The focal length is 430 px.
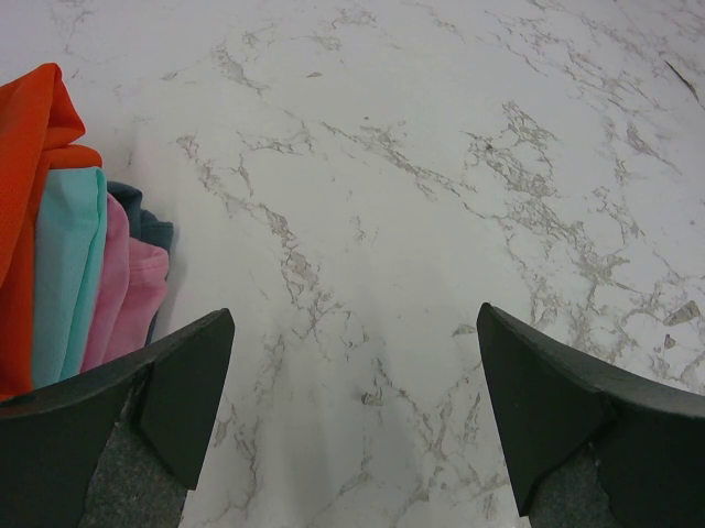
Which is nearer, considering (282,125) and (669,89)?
(282,125)

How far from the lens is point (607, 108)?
326mm

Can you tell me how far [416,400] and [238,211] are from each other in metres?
0.153

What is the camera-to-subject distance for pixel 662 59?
14.14 inches

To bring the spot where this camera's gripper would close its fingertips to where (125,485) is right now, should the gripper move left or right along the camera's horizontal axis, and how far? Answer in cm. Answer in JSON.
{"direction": "left", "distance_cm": 4.3}

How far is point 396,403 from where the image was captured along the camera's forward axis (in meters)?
0.211

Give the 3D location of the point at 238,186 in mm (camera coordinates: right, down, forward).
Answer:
(-77, -51, 276)

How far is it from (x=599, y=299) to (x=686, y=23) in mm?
322

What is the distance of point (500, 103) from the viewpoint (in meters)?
0.324

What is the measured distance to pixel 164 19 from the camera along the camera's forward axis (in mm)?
365

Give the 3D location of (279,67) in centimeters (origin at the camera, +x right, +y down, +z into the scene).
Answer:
(-6.2, -15.5, 33.7)

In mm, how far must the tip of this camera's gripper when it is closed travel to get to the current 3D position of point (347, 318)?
84

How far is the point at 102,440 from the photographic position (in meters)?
0.074

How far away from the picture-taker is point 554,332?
0.232 meters

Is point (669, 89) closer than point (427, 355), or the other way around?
point (427, 355)

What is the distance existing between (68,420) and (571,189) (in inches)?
11.62

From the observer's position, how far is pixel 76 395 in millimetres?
77

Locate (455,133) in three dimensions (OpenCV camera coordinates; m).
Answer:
(0.069, -0.094, 0.307)

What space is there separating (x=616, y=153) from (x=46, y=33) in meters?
0.453

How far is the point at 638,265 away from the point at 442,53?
8.80 inches

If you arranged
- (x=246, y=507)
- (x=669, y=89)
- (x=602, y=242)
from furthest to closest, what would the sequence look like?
1. (x=669, y=89)
2. (x=602, y=242)
3. (x=246, y=507)

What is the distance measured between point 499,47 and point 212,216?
0.276 m

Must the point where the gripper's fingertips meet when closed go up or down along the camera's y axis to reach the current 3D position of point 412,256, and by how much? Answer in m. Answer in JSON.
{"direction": "up", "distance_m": 0.024}

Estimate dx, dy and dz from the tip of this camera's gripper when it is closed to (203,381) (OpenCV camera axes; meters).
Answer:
(-0.042, 0.014, -0.029)

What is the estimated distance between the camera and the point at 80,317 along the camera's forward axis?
177mm

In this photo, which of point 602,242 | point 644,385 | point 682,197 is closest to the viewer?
point 644,385

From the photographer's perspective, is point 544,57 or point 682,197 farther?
point 544,57
